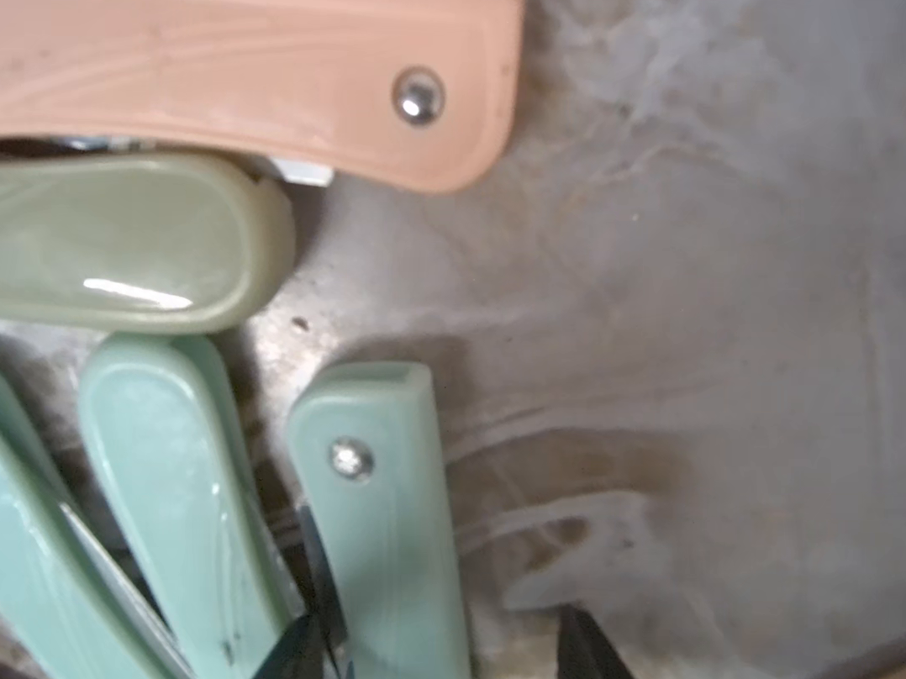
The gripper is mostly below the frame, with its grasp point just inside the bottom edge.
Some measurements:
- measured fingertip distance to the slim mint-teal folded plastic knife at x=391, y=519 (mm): 28
